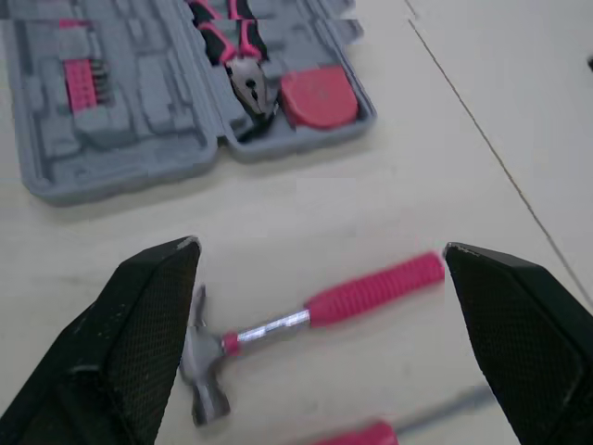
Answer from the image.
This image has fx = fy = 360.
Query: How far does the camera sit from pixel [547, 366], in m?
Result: 0.063 meters
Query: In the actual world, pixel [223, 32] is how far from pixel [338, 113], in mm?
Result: 108 millimeters
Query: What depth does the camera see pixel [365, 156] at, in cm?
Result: 26.7 centimeters
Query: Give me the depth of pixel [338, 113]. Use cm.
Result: 26.2 centimeters
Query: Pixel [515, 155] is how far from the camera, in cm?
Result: 29.6 centimeters
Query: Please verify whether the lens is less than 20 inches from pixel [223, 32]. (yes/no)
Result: yes
